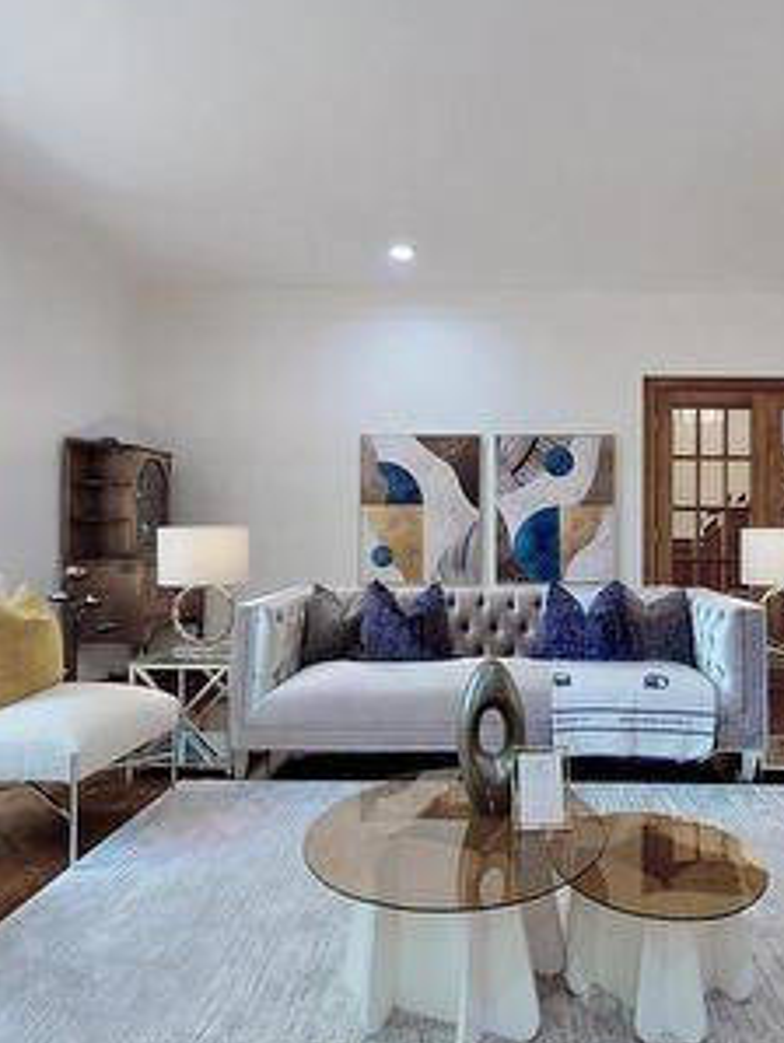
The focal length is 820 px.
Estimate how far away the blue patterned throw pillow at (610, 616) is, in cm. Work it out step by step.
Endpoints: (608, 582), (618, 661)
Real span ≈ 38.7 cm
Span in the image = sqrt((618 - 608)^2 + (661 - 582)^2) = 80 px
Distance = focal length * real span / span in the image = 820 * 38.7 / 80 = 396.7 cm
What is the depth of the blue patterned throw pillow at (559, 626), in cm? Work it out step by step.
Endpoints: (558, 583), (558, 660)
Real span ≈ 37.9 cm
Span in the image = 660 - 583 = 77 px
Distance = focal length * real span / span in the image = 820 * 37.9 / 77 = 403.6 cm
